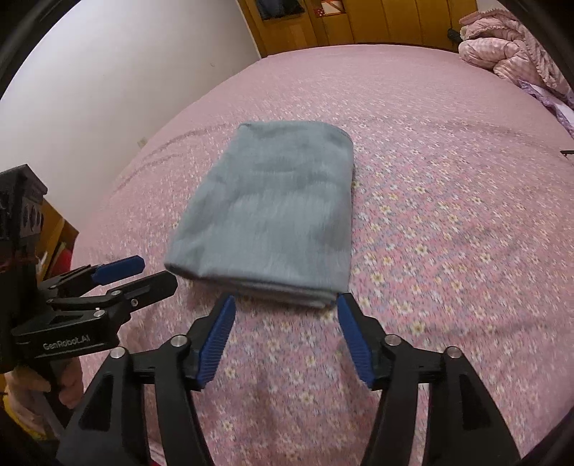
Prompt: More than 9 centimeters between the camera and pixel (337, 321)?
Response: Yes.

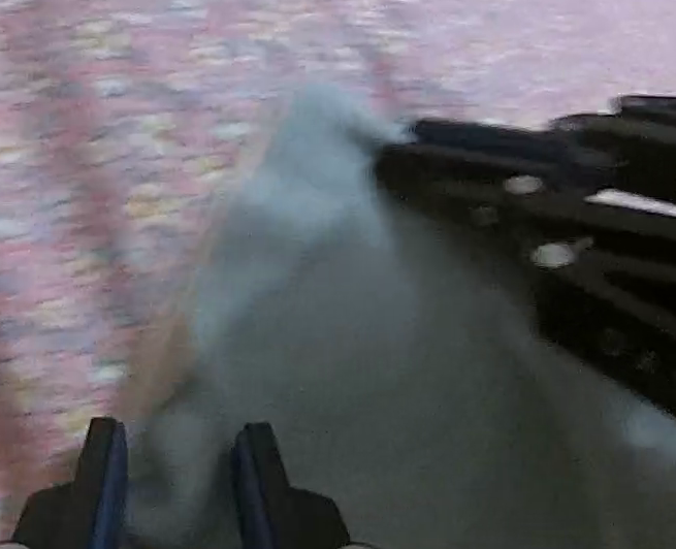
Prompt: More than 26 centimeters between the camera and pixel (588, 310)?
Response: No.

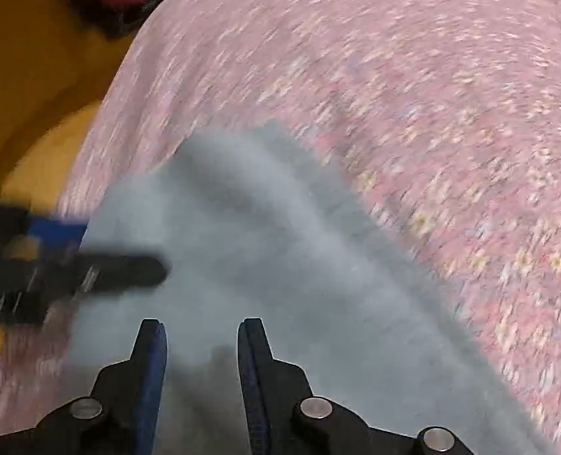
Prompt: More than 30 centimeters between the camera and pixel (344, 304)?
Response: No.

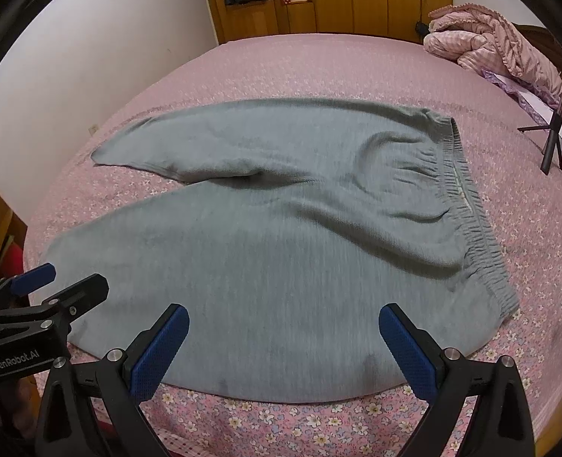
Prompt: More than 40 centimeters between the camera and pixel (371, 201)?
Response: No.

